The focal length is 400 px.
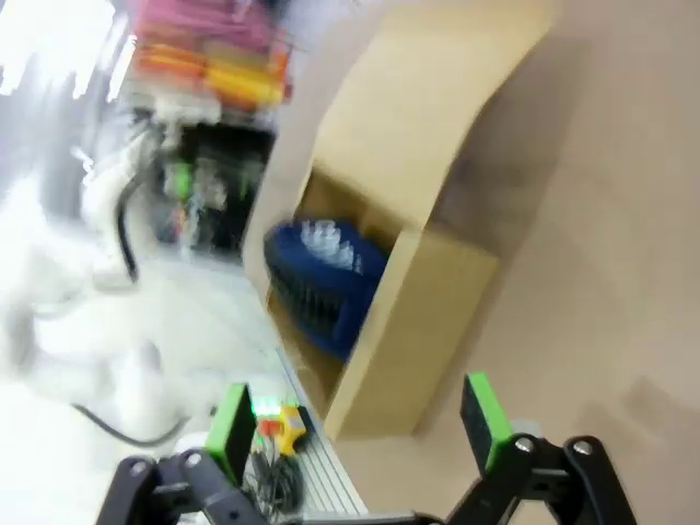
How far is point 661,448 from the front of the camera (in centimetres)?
16.0

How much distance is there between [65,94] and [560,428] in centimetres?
505.7

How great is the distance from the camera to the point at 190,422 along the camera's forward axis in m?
0.78

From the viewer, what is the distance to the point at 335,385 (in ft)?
1.25

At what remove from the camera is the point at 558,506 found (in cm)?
8.7

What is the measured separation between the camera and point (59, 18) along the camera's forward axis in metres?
2.29

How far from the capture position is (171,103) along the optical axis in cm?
165.1

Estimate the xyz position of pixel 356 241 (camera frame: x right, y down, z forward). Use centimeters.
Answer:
(0.5, -2.5, 33.5)

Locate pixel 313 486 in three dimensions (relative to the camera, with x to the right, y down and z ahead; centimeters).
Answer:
(-7.8, 44.8, 73.8)

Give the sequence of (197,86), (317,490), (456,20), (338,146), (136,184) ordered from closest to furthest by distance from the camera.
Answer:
(456,20) → (338,146) → (136,184) → (317,490) → (197,86)

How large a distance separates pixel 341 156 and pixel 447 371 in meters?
0.23

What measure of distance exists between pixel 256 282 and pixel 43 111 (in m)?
3.90

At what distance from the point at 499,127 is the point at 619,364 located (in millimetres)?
225

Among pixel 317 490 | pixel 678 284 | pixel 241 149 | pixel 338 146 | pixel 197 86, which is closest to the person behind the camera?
pixel 678 284

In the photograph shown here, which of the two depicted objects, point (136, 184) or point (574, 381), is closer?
point (574, 381)

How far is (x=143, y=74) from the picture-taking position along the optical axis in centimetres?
148.2

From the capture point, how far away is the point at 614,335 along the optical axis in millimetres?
207

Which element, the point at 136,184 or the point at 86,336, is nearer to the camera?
the point at 136,184

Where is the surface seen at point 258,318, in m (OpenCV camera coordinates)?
(-0.472, 0.247, 1.985)

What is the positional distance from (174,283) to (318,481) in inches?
54.75

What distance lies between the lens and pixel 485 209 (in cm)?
32.4

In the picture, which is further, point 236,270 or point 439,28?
point 236,270

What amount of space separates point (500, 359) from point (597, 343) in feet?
0.27
